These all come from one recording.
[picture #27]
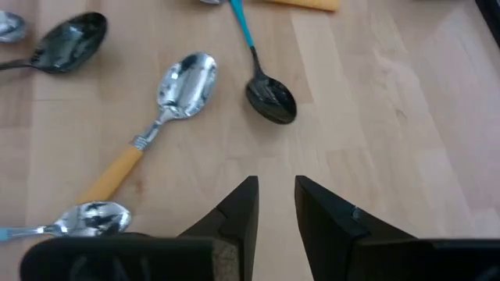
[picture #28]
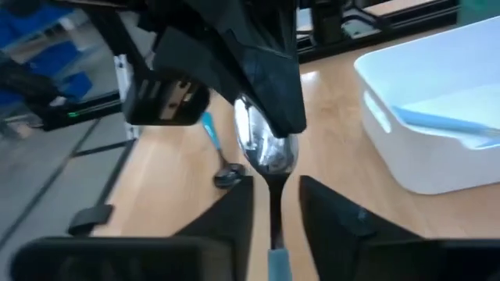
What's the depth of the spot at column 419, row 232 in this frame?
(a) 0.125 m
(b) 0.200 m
b
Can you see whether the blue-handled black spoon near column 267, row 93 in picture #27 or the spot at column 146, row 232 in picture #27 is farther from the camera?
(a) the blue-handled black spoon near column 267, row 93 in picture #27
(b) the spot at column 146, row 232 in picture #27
a
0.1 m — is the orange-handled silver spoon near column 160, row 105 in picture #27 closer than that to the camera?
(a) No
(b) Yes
a
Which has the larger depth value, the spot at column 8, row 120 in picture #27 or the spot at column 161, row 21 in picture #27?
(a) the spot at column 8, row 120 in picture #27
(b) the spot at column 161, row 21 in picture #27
b
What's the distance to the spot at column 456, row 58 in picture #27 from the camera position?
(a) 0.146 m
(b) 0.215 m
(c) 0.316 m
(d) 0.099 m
c
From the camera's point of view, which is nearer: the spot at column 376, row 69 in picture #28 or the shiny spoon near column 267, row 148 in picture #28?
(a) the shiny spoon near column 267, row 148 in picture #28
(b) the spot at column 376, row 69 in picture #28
a
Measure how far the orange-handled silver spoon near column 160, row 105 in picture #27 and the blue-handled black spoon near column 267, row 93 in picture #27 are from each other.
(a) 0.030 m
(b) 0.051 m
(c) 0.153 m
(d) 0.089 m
d
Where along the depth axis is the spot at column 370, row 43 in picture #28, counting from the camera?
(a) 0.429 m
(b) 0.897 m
a
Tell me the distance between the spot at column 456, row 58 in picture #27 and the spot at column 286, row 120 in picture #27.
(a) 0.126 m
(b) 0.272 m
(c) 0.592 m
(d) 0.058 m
b
